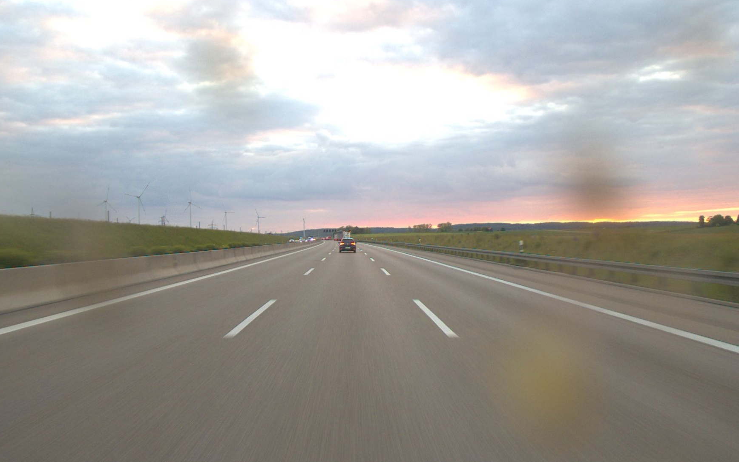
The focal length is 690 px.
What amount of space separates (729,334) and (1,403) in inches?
400

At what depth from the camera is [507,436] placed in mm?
5309

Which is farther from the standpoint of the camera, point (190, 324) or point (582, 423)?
point (190, 324)

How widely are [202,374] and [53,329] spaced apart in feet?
15.8

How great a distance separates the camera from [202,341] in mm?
9881

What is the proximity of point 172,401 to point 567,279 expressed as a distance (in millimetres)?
20283

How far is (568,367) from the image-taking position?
811 centimetres

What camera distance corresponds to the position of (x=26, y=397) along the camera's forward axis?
21.1ft

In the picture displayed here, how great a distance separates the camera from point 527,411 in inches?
237

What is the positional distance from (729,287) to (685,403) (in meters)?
12.4

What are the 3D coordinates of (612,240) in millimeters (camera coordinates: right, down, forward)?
(11603, 455, 32780)

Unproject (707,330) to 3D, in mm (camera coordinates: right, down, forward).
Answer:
(5585, 1567, 11343)

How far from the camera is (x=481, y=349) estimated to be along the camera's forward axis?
9.49 metres

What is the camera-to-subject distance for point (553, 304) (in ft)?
51.6

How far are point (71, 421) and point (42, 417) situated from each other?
0.37m

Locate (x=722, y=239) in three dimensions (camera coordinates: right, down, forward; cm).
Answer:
(1200, 28, 2336)

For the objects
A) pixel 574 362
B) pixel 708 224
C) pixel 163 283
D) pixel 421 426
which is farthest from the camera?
pixel 708 224

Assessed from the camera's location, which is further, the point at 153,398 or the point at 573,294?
the point at 573,294

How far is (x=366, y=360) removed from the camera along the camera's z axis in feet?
27.8

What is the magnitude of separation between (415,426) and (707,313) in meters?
10.4

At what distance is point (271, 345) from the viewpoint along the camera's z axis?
9.68 metres

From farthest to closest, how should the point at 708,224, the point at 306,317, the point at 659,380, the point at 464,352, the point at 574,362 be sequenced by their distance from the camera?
the point at 708,224 → the point at 306,317 → the point at 464,352 → the point at 574,362 → the point at 659,380

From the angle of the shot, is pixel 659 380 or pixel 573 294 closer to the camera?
pixel 659 380
